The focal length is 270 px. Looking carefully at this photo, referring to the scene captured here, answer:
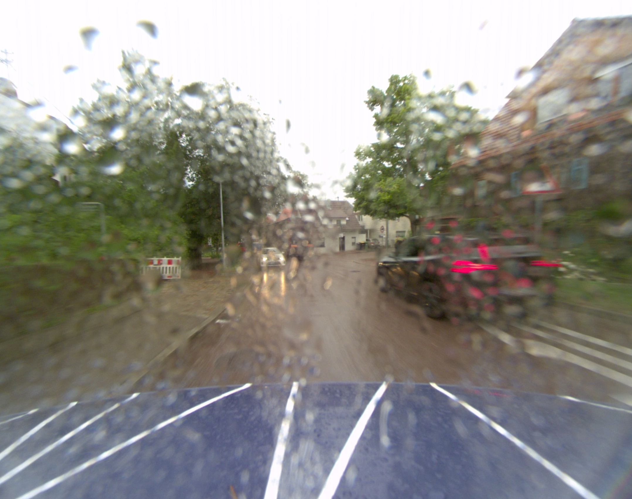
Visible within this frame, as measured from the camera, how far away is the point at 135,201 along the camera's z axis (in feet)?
38.1

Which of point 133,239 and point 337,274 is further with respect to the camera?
point 337,274

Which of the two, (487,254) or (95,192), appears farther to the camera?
(95,192)

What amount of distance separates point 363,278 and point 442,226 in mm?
8432

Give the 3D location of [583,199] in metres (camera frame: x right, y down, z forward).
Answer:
(9.86, -1.86, 10.68)

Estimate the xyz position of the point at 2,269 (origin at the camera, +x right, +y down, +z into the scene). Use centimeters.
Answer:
(-399, 26, 309)

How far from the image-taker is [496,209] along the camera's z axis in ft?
46.0

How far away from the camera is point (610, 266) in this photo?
9824 millimetres

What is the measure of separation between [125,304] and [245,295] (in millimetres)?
3894

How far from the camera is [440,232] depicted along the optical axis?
17.9m

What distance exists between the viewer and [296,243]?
24.2 m

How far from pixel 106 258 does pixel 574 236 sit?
15.2m

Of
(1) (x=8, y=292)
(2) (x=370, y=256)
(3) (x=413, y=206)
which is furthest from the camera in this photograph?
(2) (x=370, y=256)

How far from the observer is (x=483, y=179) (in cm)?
1438

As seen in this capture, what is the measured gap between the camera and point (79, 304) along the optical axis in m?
4.31

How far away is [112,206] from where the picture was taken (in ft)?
42.2

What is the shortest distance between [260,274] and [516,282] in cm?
1311

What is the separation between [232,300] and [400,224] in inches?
1408

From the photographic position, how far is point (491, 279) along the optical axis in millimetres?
3937

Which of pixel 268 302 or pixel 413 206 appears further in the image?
pixel 413 206

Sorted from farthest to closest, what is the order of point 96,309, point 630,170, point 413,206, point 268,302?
1. point 413,206
2. point 630,170
3. point 268,302
4. point 96,309

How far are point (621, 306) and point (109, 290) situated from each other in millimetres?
9931

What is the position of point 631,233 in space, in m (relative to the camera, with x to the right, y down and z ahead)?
(10.08, -0.51, 9.38)
